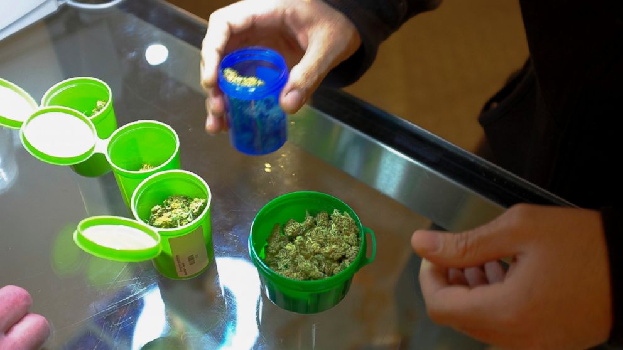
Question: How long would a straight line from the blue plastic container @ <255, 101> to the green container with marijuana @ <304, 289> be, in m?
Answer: 0.121 m

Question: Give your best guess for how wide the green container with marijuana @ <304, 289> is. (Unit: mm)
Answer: 75 mm

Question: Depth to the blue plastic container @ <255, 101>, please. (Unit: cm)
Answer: 51.8 cm

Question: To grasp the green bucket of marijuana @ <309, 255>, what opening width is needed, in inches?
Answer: 3.0 in

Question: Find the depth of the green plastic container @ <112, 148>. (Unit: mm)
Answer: 535 mm

